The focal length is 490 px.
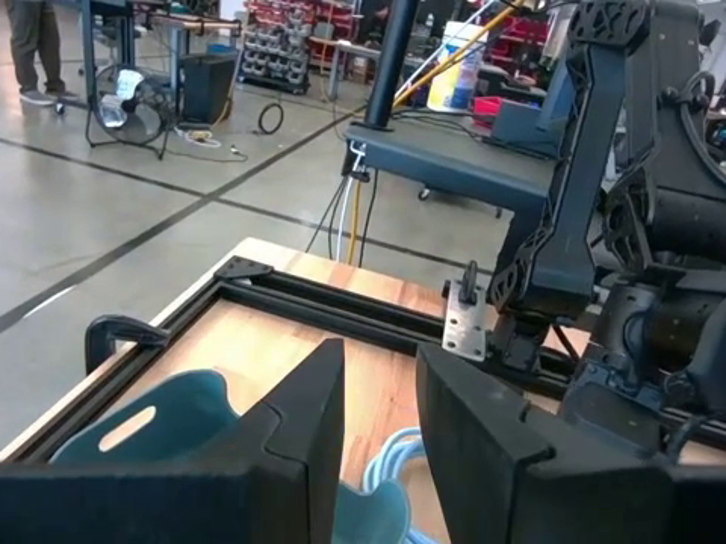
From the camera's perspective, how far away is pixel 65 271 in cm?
208.4

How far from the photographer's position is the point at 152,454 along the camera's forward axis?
13.97 inches

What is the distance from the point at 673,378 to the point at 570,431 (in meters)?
0.265

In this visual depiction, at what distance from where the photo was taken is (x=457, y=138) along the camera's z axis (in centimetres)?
101.6

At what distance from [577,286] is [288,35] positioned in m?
5.243

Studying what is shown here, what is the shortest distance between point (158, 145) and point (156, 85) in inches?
17.26

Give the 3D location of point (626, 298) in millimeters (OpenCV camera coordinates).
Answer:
(182, 18, 348)

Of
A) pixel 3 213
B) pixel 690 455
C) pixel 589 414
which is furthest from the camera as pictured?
pixel 3 213

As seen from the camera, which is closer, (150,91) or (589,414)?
(589,414)

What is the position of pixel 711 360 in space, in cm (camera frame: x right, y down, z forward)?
(18.5, 4.7, 26.8)

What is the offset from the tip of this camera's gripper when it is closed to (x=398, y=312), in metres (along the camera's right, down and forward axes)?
(0.040, 0.031, 0.517)

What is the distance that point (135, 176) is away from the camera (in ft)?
10.225

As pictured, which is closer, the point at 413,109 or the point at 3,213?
the point at 413,109

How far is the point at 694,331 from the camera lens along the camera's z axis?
0.945 feet

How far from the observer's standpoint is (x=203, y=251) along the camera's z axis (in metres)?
2.453

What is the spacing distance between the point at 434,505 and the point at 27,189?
3093 millimetres

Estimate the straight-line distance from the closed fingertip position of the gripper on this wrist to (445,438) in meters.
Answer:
0.027

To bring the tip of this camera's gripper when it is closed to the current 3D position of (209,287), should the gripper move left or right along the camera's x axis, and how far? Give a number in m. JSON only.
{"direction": "left", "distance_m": 0.195}

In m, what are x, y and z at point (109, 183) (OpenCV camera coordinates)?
(-1.576, -0.550, 2.954)

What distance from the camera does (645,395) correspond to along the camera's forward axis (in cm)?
33.7

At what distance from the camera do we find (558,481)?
52mm

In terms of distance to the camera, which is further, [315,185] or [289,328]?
[315,185]

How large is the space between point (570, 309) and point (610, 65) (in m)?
0.239

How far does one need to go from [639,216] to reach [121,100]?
386.2 centimetres

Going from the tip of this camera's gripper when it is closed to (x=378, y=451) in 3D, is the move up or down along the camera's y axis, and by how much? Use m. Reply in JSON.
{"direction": "down", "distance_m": 0.143}

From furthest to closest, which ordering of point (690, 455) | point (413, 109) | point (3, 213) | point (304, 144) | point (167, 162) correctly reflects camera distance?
point (304, 144) → point (167, 162) → point (3, 213) → point (413, 109) → point (690, 455)

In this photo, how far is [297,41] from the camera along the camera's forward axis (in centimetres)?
505.9
